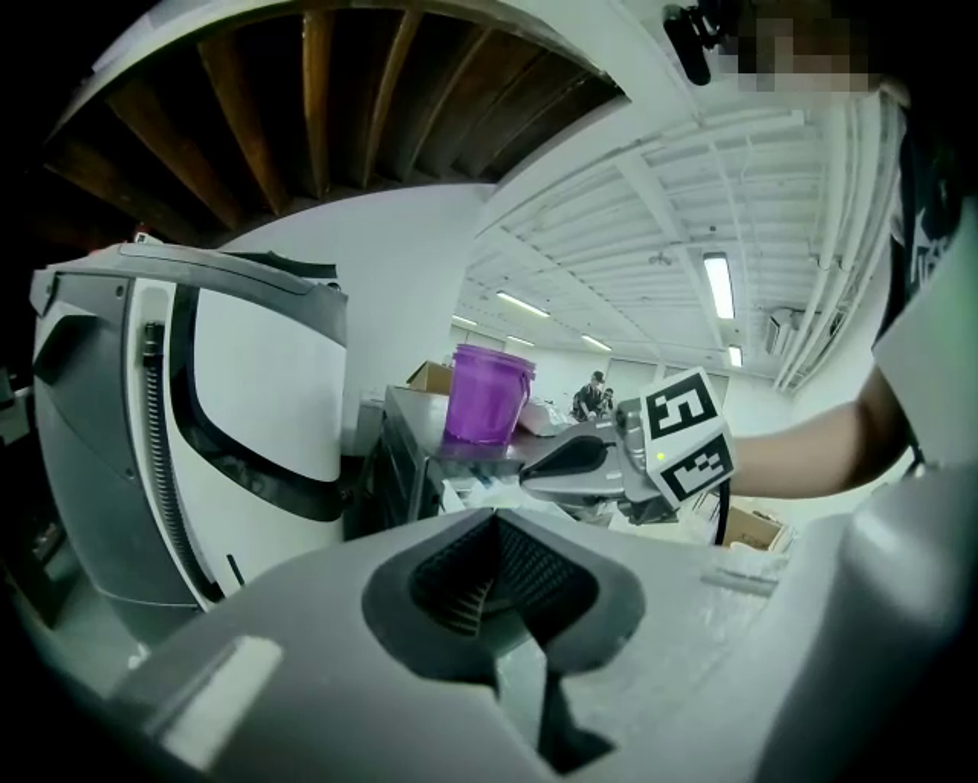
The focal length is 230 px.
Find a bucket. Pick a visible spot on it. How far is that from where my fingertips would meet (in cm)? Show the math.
Where the fingertips would meet: at (506, 500), depth ≈ 11.0 cm
Bucket: at (489, 396), depth ≈ 39.8 cm
Forward = object depth - fingertip depth = 39.8 - 11.0 = 28.8 cm
Right of the fingertips ≈ -1.0 cm
Down from the fingertips ≈ -4.9 cm
Total distance = √(forward² + right² + down²) = √(28.8² + (-1.0)² + (-4.9)²) = 29.2 cm
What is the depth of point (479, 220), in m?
1.624
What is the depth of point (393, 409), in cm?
55.0
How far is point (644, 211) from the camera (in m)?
1.407
